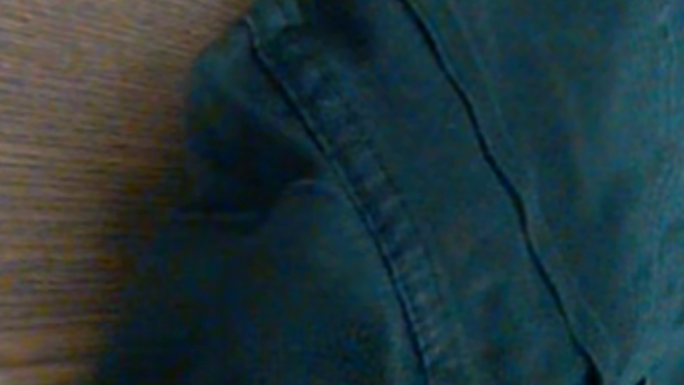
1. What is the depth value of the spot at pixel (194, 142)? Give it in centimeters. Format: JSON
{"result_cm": 13.3}
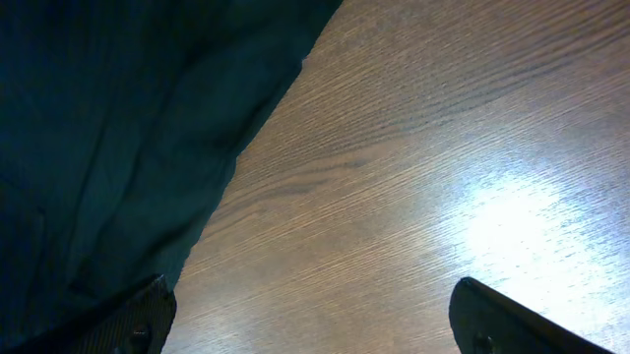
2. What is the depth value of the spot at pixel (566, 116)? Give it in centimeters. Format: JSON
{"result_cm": 24.4}
